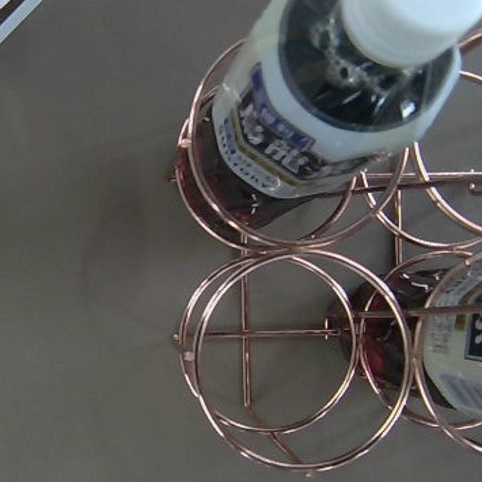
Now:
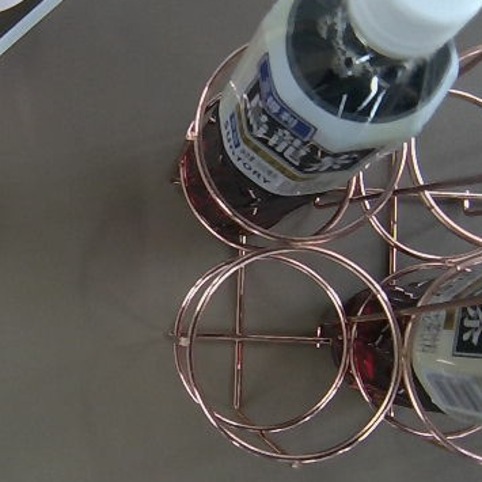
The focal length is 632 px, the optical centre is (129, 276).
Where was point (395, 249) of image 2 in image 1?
[401, 238]
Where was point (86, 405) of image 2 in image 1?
[95, 412]
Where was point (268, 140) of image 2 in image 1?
moved
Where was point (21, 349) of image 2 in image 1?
[25, 360]
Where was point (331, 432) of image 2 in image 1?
[344, 425]
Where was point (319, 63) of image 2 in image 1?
moved
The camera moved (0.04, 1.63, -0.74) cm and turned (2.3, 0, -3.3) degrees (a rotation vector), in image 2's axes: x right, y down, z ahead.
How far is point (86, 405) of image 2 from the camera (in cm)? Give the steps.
Match in image 1: (95, 412)
Lens distortion: small
Corrected for the turn = (95, 412) rotated by (-2.3, 0, 3.3) degrees = (86, 437)
Parallax in y = 437 - 405 = 32 px
Pixels from centre = 437 - 276 = 161 px
Depth = (focal length · move down - pixels from centre · move ahead) / parallax = (632 · 1.63 - 161 · (-0.74)) / 32 = (1030.16 - (-119.14)) / 32 = 1149.3 / 32 = 35.9 cm
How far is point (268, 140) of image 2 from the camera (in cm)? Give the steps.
Match in image 1: it moved, so can't triangulate
Depth by eye ≈ 22.2 cm
